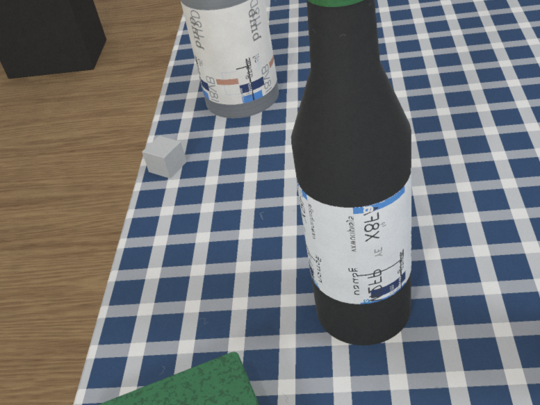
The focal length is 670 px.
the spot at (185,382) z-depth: 368 mm
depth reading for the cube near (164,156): 536 mm
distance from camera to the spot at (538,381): 372 mm
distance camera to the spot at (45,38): 2075 mm
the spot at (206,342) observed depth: 423 mm
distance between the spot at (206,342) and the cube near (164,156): 175 mm
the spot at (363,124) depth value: 304 mm
